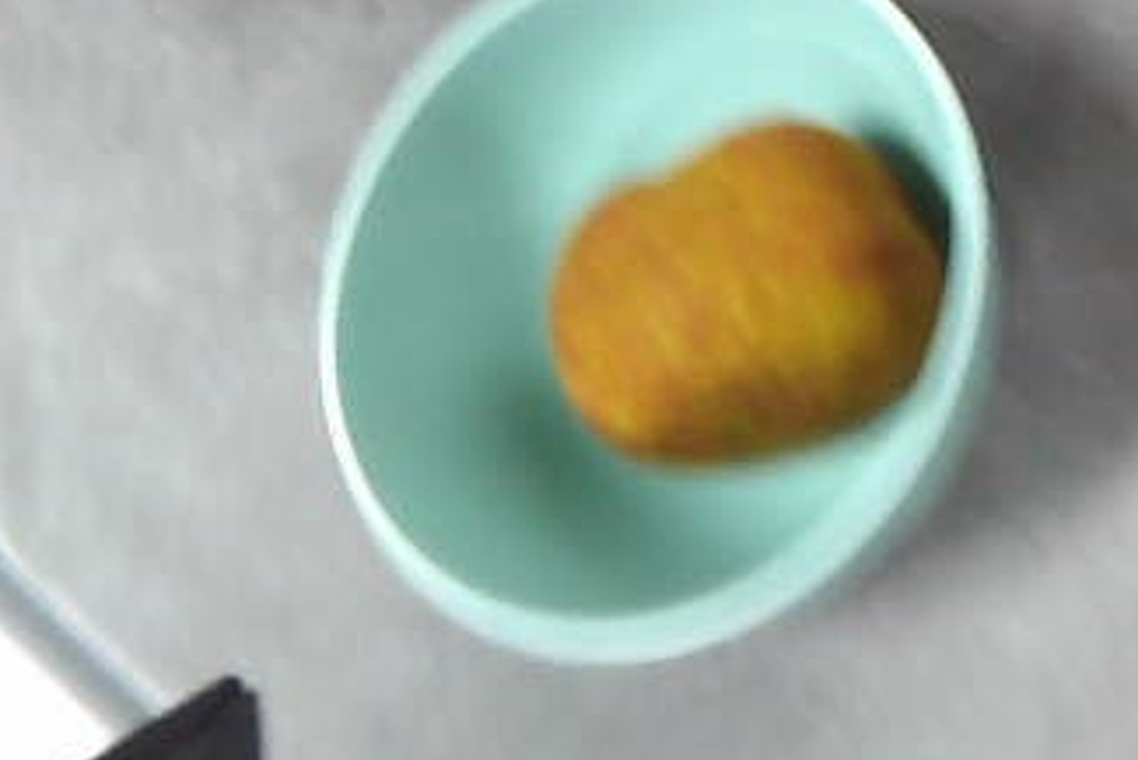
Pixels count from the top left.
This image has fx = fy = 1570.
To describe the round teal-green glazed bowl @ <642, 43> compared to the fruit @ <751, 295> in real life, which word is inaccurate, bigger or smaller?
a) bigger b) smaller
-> b)
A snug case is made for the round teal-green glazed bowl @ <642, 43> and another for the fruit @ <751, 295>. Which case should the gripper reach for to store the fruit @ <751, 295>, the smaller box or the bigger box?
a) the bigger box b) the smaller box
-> b)
